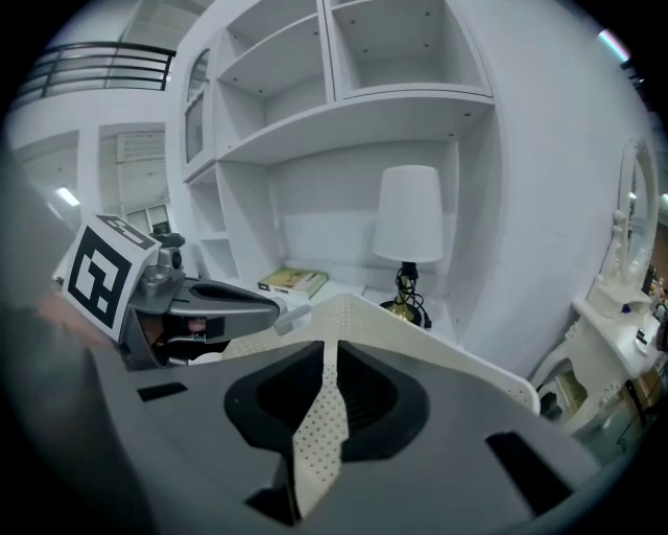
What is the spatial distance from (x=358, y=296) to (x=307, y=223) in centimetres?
43.3

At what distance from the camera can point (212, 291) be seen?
14.4cm

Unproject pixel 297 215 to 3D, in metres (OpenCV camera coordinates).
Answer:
(-0.152, -0.206, 0.633)

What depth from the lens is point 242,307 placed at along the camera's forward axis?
0.422ft

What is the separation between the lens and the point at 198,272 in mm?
1054

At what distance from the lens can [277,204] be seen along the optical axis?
64.7cm

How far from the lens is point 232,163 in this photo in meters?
0.43

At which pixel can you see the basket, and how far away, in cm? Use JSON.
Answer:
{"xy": [439, 351], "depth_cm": 18.3}

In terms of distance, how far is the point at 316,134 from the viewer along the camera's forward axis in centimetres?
34.0

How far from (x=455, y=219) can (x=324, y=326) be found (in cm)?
49.6

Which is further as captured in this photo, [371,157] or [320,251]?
[320,251]

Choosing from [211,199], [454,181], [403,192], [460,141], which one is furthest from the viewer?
[211,199]

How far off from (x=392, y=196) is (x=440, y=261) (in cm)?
35.0

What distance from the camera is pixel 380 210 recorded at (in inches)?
12.34

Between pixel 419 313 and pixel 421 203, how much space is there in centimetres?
30.5

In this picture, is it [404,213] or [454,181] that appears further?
[454,181]

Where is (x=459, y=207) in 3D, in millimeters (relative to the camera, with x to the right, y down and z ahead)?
(372, -171, 380)

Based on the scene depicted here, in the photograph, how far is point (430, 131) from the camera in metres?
0.29
